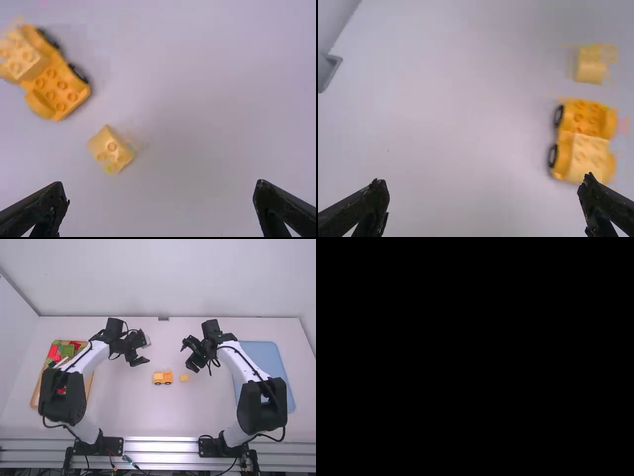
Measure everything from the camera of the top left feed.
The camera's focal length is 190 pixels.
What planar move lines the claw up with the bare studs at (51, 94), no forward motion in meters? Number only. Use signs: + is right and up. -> -0.110, 0.012
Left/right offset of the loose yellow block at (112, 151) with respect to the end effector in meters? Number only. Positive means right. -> -0.049
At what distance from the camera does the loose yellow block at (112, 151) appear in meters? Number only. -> 0.199
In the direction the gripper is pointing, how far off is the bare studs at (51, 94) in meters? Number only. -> 0.116
